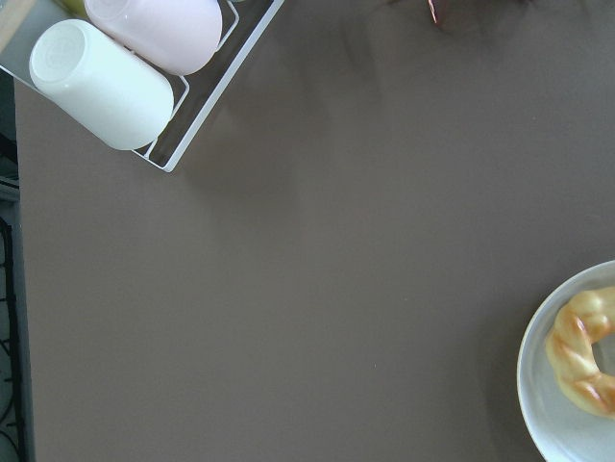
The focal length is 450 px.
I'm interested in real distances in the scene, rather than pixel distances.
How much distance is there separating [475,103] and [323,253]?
19.7 centimetres

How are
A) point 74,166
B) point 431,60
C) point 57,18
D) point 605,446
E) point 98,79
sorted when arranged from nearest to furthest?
point 98,79 → point 57,18 → point 605,446 → point 431,60 → point 74,166

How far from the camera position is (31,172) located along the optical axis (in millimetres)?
470

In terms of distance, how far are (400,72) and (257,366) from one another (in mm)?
307

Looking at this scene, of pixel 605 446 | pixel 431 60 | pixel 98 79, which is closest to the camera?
pixel 98 79

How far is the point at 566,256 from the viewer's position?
38.5 centimetres

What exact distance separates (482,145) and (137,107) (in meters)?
0.297

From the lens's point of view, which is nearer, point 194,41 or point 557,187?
point 194,41

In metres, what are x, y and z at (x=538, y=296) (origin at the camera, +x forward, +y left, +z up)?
(0.384, -0.198, -0.054)

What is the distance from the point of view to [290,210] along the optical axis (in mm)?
425

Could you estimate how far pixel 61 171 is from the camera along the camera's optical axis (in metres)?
0.465

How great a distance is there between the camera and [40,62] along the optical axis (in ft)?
1.031

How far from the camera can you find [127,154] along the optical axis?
17.97 inches

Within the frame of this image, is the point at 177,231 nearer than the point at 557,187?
No

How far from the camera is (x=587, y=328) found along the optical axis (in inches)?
13.78

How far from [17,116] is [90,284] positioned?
0.679 ft

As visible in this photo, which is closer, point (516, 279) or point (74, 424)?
point (516, 279)

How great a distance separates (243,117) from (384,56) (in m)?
0.150

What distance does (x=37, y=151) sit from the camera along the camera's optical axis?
472 millimetres

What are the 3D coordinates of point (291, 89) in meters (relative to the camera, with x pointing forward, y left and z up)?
(0.441, 0.016, 0.141)

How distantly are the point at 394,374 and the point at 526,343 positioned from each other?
0.364 feet

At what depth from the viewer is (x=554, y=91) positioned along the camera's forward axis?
1.326ft

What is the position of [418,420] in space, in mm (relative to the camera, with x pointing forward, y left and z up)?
(383, -95, -160)
